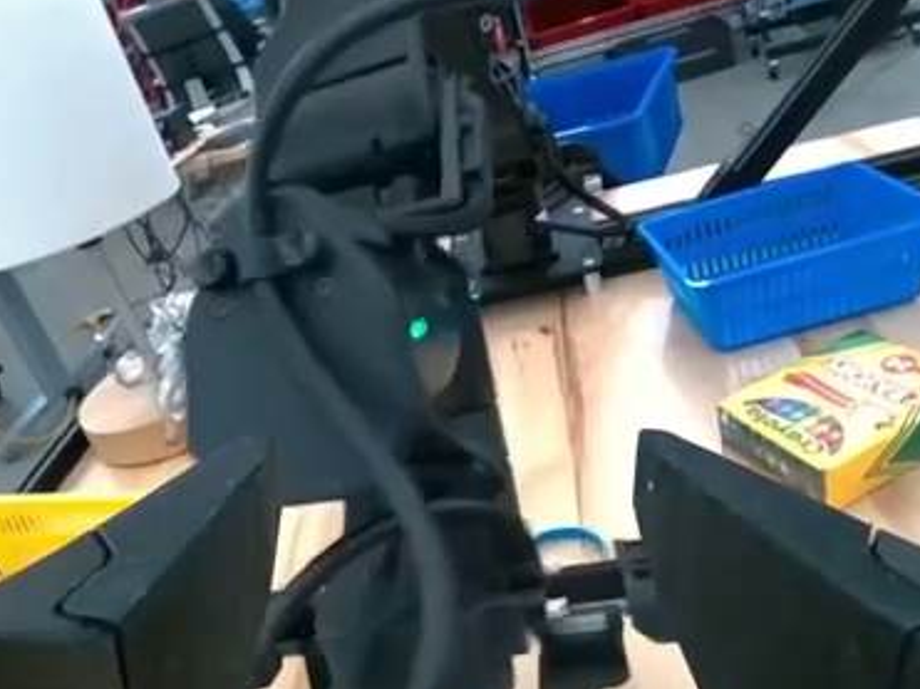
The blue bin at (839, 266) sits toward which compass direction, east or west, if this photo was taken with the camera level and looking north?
east
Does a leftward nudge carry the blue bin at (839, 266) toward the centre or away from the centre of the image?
toward the centre
